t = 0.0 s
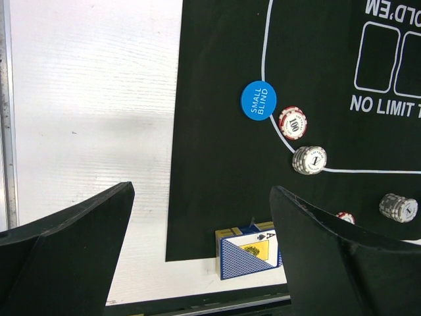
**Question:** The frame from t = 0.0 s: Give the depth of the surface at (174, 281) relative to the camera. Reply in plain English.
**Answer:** I'd say 35.4 centimeters.

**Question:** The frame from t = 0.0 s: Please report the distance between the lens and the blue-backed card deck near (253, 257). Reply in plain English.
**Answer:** 35.8 centimeters.

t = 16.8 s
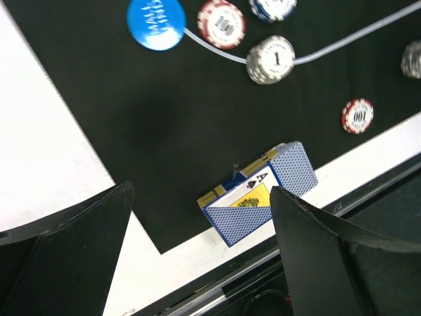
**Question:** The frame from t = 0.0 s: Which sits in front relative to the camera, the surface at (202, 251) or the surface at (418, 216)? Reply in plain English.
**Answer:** The nearer one is the surface at (202, 251).

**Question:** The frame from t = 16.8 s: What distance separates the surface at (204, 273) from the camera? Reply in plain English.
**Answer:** Roughly 32.6 centimeters.

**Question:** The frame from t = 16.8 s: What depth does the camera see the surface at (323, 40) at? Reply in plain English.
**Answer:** Roughly 27.9 centimeters.

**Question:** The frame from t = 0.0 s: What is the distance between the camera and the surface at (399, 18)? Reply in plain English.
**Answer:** 37.8 centimeters or so.

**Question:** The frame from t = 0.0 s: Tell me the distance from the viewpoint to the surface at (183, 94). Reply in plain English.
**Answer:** About 30.8 centimeters.

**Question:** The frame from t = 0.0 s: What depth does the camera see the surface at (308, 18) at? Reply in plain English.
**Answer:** 33.6 centimeters, roughly.

